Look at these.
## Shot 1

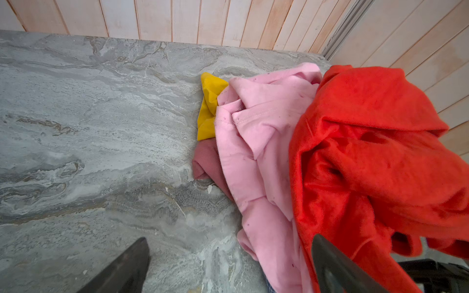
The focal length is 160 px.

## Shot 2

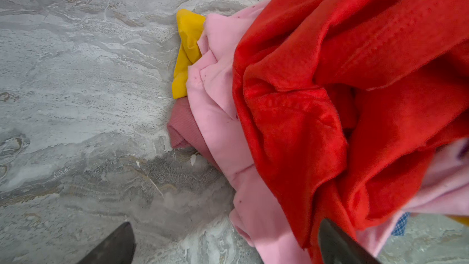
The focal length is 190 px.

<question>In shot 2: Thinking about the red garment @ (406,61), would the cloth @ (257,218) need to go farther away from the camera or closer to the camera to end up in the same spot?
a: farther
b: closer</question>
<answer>b</answer>
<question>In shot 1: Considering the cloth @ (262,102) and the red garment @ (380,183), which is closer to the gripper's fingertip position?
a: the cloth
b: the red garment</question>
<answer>b</answer>
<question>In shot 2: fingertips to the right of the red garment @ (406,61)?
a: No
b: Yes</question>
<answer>a</answer>
